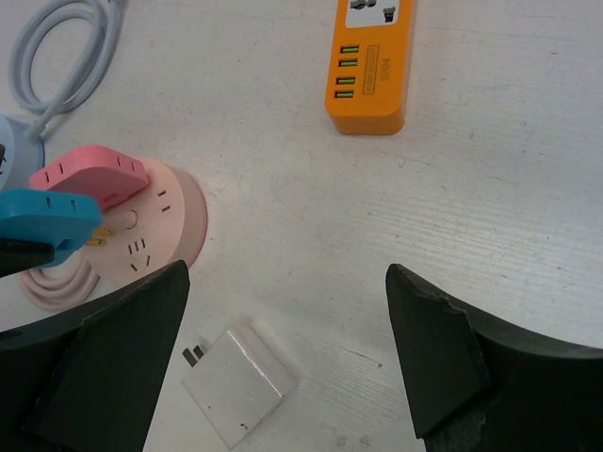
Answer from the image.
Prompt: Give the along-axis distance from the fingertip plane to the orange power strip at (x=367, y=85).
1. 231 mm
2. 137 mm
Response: 2

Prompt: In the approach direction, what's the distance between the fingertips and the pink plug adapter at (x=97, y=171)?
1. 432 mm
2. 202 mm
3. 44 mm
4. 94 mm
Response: 4

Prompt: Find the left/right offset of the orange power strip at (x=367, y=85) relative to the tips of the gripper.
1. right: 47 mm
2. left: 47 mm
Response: 1

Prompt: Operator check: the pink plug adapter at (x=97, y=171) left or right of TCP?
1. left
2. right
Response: 1

